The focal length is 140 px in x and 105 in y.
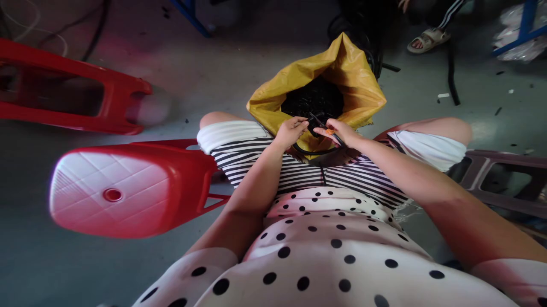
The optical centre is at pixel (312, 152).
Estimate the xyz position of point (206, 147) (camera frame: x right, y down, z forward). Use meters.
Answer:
(-0.275, -0.016, 0.351)

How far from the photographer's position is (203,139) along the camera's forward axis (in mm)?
354

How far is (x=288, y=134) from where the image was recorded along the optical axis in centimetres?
35.1

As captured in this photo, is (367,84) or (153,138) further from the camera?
(153,138)

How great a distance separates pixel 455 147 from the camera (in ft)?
0.96

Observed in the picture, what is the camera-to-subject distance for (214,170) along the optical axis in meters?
0.43

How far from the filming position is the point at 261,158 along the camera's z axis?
0.33 metres

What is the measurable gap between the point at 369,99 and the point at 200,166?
0.61 metres

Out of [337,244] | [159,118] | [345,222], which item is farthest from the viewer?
[159,118]

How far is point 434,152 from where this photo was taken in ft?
0.98

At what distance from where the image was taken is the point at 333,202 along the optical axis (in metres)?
0.27

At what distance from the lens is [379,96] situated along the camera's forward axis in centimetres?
43.3

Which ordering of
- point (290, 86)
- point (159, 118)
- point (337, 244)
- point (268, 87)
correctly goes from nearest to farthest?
point (337, 244) < point (268, 87) < point (290, 86) < point (159, 118)

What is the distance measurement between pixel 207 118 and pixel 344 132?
361mm

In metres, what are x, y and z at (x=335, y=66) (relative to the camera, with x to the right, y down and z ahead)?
(0.090, -0.456, 0.544)

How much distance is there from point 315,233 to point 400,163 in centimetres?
22.8

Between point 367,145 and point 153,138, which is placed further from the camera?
point 153,138

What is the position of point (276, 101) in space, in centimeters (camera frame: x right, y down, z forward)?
(-14.1, -26.0, 52.7)

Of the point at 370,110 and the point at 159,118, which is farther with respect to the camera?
the point at 159,118

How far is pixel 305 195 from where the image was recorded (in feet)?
0.96

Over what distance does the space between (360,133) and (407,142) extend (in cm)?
52.7

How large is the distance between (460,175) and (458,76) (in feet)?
2.60

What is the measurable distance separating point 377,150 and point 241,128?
34.4 centimetres
